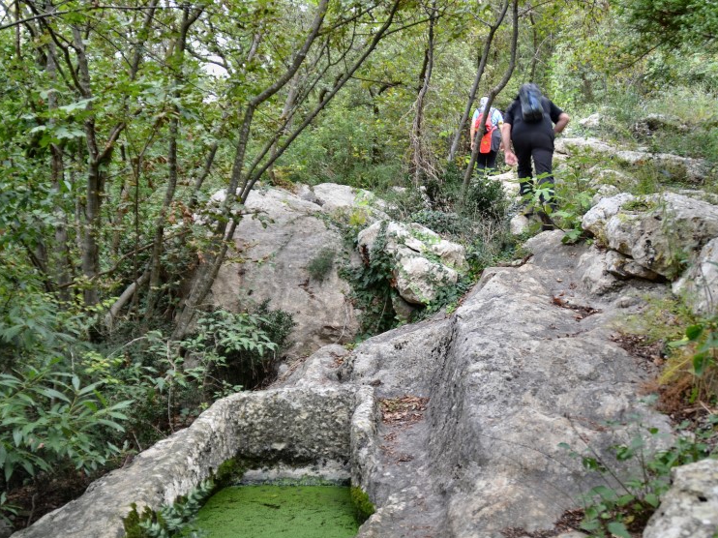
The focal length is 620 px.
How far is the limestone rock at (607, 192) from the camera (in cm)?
776.4
